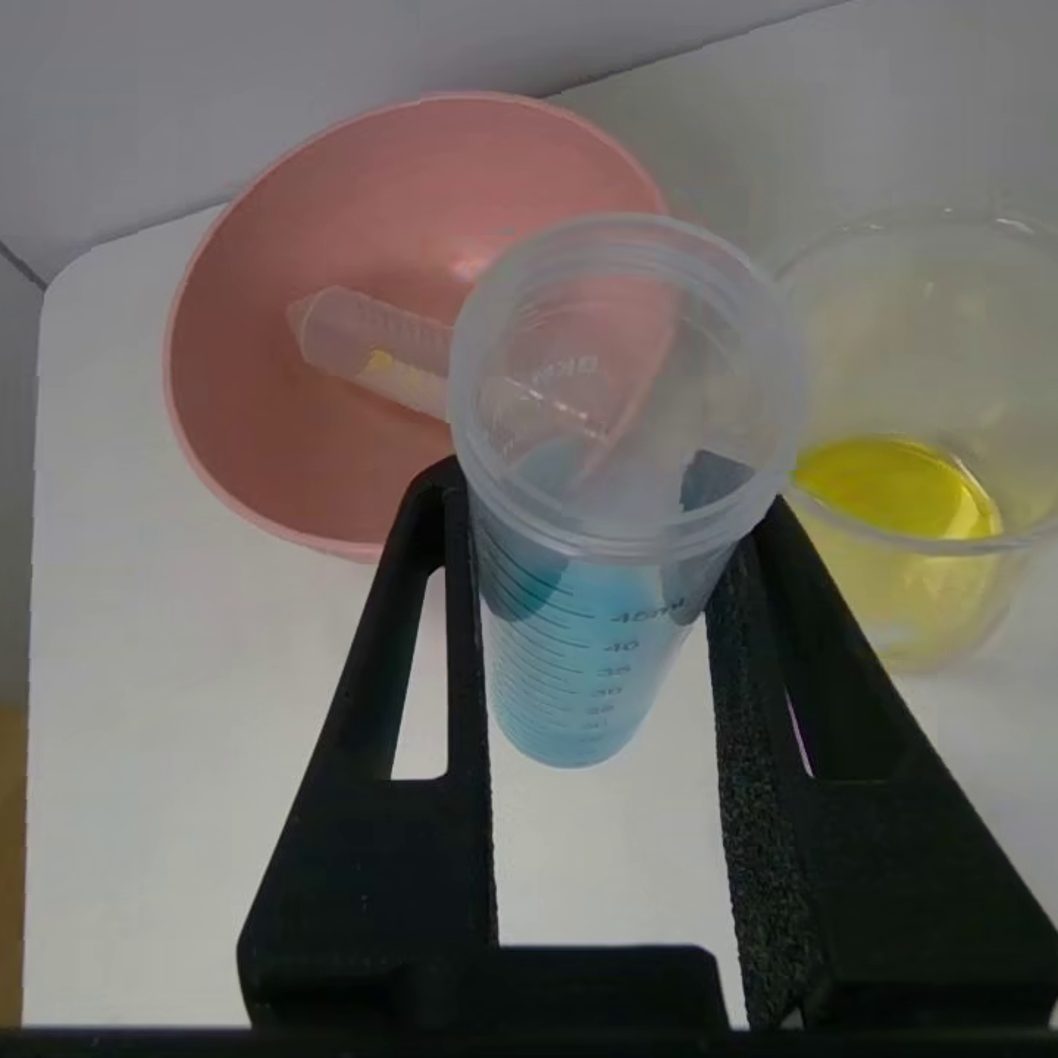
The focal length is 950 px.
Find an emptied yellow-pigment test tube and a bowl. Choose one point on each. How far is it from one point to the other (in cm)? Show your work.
Emptied yellow-pigment test tube: at (375, 353), depth ≈ 29.8 cm
Bowl: at (281, 368), depth ≈ 31.2 cm
Gap in the image plane ≈ 3.3 cm
Depth gap = 31.2 - 29.8 = 1.4 cm
Straight-line distance = √(gap in the image plane² + depth gap²) = √(3.3² + 1.4²) = 3.6 cm
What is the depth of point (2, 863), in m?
1.114
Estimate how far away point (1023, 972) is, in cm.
6.3
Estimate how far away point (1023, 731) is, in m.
0.260
